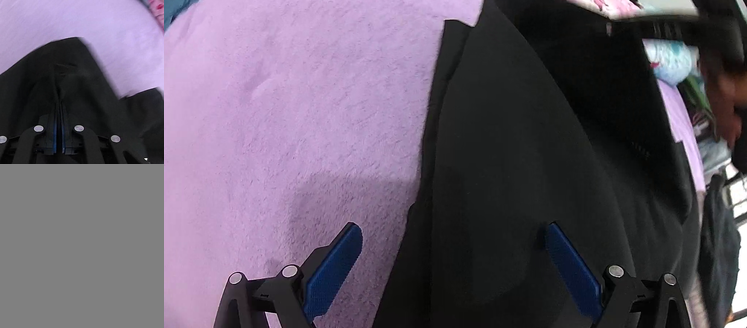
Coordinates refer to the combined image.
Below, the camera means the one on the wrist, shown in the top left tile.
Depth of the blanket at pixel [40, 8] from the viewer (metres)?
0.239 metres.
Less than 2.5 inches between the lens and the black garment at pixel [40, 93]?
Nope
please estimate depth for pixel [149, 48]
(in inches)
Close to 12.4 inches.
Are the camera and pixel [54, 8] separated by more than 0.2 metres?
Yep
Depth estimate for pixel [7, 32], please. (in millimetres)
Pixel [7, 32] sits about 200 millimetres away.
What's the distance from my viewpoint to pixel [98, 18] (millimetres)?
Roughly 281 millimetres.
